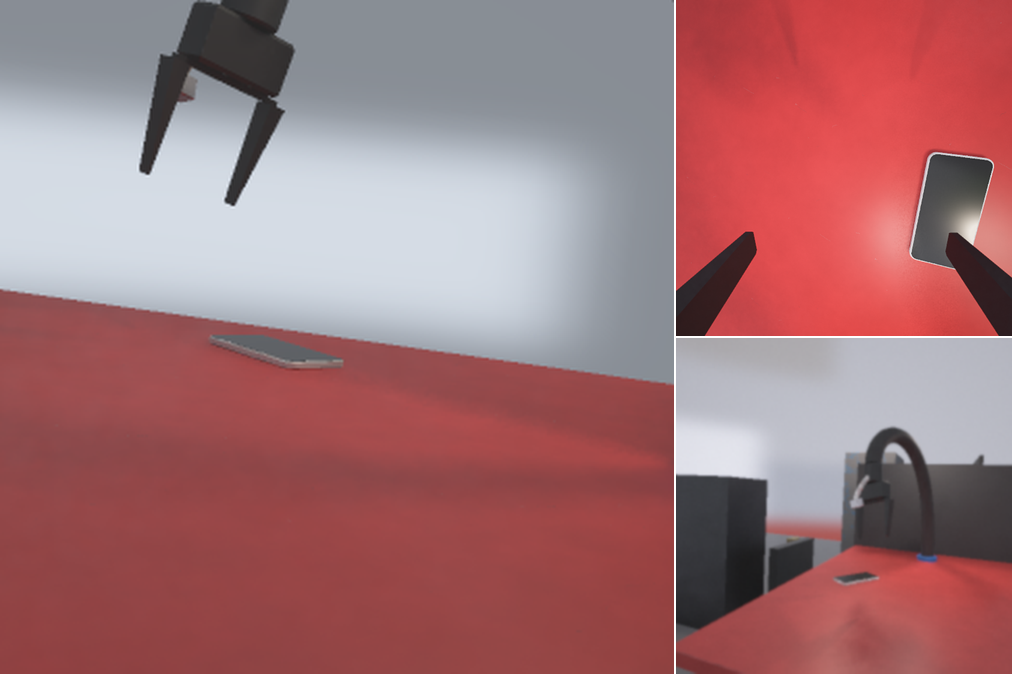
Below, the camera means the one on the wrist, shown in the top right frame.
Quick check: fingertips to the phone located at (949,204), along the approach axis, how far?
0.125 metres
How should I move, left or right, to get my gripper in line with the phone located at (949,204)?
right
